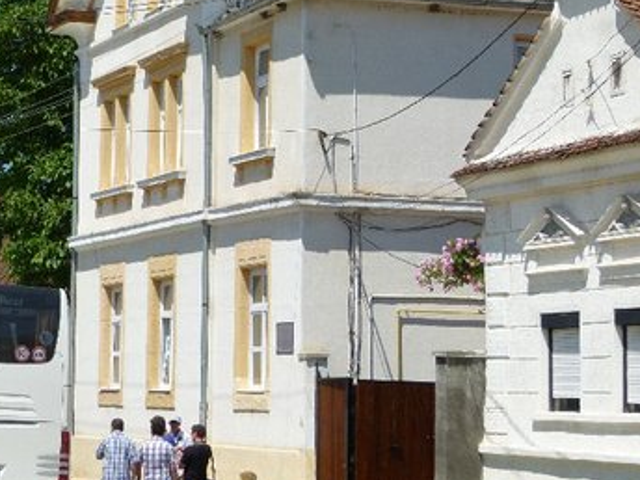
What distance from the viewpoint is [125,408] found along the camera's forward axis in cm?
3530

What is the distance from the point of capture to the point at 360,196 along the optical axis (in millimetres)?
29012

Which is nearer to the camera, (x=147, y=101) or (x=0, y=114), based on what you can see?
(x=147, y=101)

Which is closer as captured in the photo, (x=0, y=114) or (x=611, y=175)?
(x=611, y=175)

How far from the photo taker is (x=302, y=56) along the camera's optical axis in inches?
1132

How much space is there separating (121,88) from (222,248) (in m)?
5.92

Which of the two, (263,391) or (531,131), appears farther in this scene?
(263,391)

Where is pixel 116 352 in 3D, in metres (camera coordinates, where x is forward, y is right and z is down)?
(36.27, -3.61, 2.00)

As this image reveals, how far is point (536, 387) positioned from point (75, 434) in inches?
661

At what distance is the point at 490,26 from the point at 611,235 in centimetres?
936

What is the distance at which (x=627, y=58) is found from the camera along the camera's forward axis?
20.9 m

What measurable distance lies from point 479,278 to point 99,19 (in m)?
13.5

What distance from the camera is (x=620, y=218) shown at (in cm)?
2087

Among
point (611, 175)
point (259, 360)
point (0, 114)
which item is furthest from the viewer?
point (0, 114)

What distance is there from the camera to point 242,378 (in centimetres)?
3072

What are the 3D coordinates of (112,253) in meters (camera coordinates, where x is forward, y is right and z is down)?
(36.21, -3.68, 0.25)

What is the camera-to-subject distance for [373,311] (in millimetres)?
29004

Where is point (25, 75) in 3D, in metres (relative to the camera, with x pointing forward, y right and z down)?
(43.04, -6.23, -3.48)

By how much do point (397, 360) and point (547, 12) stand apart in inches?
220

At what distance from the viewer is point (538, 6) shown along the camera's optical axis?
3003 centimetres

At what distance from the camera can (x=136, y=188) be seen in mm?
35170

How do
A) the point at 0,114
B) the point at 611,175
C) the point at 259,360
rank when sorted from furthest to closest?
the point at 0,114, the point at 259,360, the point at 611,175

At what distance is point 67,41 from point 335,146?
1490cm
